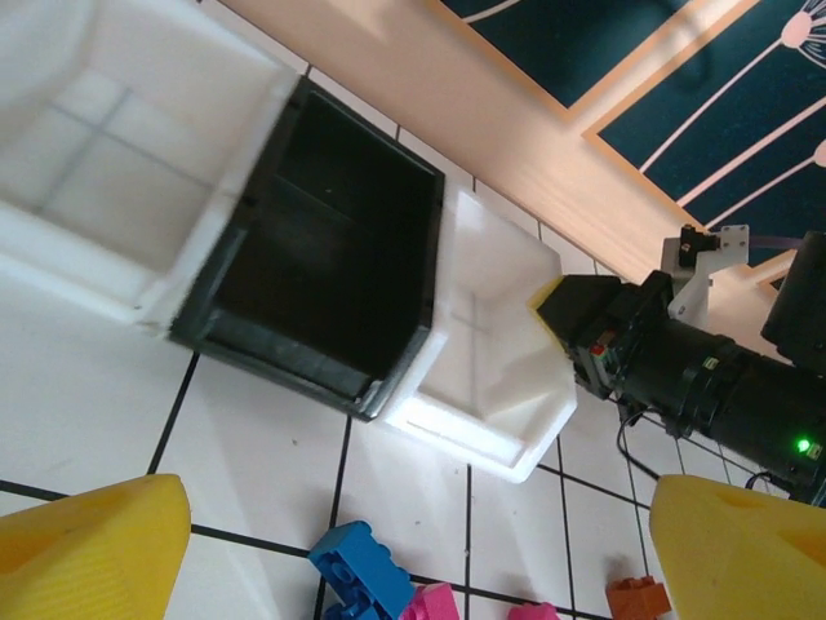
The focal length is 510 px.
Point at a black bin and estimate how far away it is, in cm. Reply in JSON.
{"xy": [311, 296], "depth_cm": 33.3}
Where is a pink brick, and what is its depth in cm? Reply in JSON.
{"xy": [429, 594], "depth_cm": 26.9}
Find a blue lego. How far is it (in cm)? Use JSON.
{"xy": [374, 588], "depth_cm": 25.2}
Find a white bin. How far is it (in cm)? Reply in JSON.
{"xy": [494, 399], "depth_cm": 37.8}
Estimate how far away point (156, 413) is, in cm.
25.5
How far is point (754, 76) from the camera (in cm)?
45.3
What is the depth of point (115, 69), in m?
0.333
